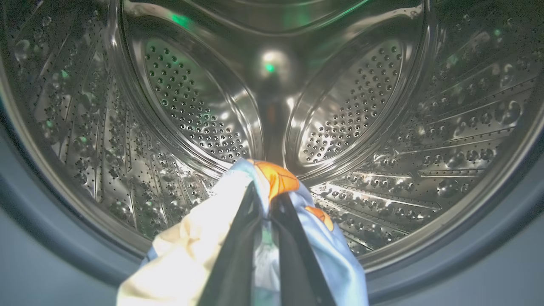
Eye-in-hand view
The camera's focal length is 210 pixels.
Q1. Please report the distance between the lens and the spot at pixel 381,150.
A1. roughly 38.2 centimeters

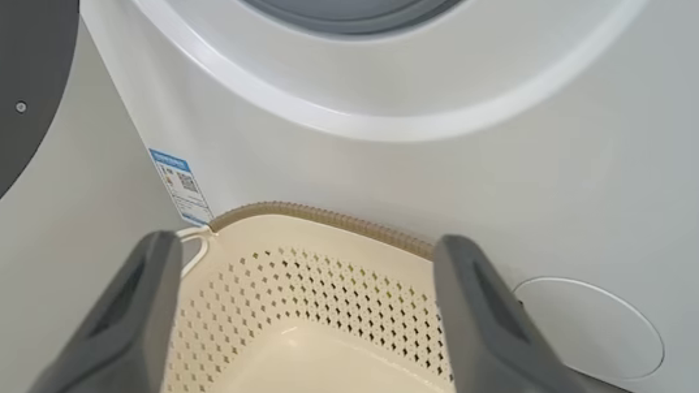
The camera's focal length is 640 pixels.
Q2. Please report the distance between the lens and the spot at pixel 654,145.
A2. roughly 33.1 centimeters

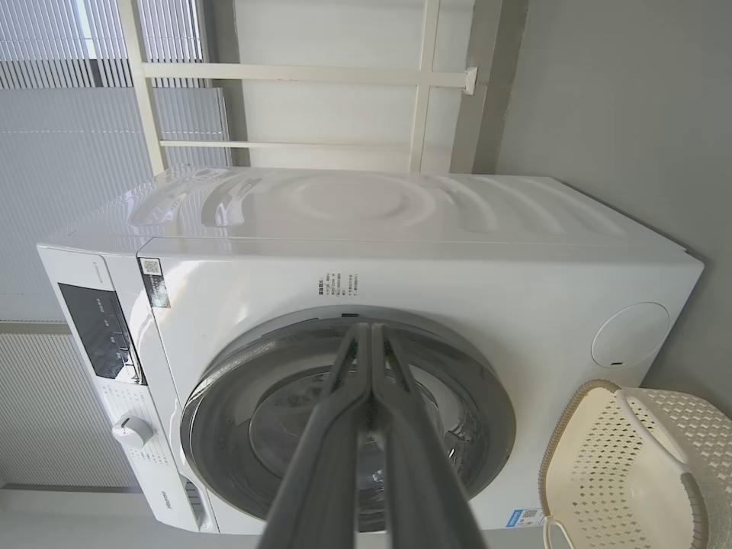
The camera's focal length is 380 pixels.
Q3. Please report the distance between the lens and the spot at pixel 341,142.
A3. roughly 114.8 centimeters

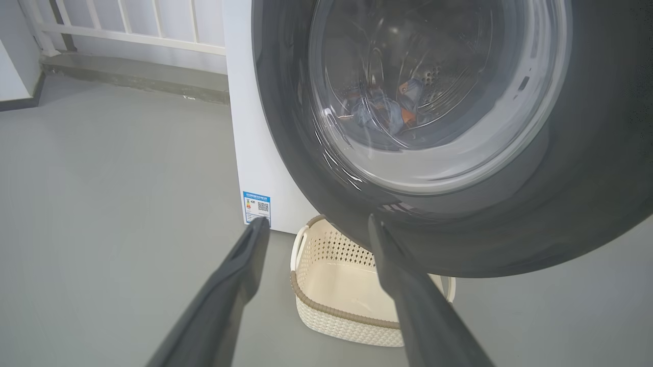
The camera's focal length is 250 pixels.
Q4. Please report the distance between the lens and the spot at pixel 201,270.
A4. roughly 54.2 centimeters

